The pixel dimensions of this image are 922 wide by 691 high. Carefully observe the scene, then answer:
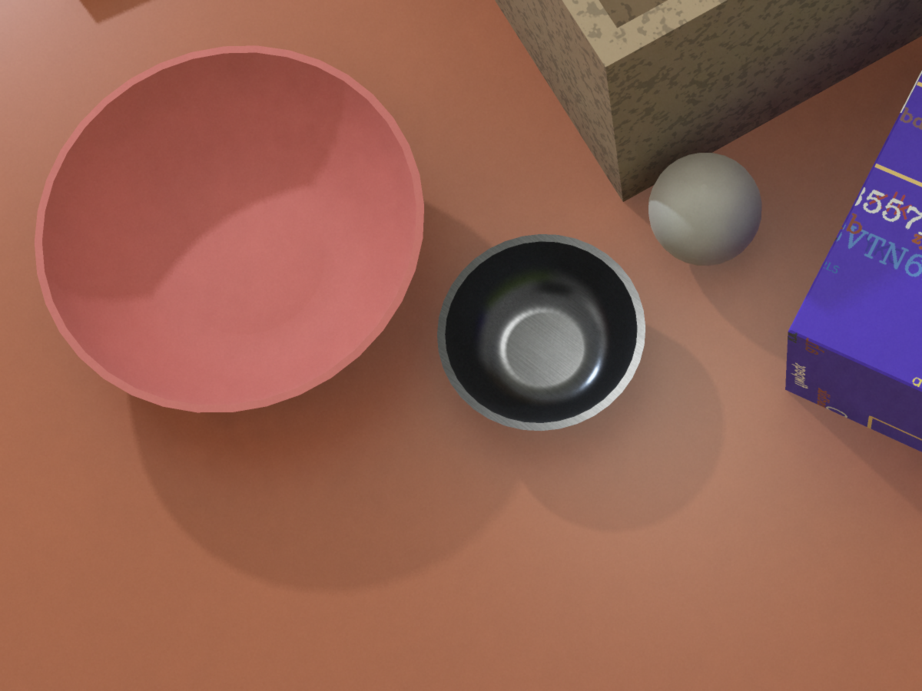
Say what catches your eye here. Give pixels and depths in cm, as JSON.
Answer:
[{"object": "bowl", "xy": [541, 332], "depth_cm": 90.4}]

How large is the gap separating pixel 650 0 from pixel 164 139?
0.202 meters

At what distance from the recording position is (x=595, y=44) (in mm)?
813

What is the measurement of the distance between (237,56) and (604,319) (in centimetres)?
17.5

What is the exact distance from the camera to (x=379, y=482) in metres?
0.896

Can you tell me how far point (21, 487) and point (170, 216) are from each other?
4.80 inches

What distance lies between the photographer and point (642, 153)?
2.922 feet

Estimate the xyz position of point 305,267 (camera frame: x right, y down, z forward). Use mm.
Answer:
(-61, -31, 924)

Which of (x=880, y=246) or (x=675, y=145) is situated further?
(x=675, y=145)

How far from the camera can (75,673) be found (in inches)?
34.85

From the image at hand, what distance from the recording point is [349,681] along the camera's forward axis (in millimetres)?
872

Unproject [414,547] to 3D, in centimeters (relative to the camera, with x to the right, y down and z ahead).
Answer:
(-1.7, 7.6, 88.6)

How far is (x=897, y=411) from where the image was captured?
84.7 centimetres

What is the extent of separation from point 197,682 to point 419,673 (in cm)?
8.3

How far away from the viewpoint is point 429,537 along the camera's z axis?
887 mm

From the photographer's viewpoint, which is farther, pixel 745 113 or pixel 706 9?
pixel 745 113

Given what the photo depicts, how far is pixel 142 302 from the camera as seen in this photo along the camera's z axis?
3.031 ft
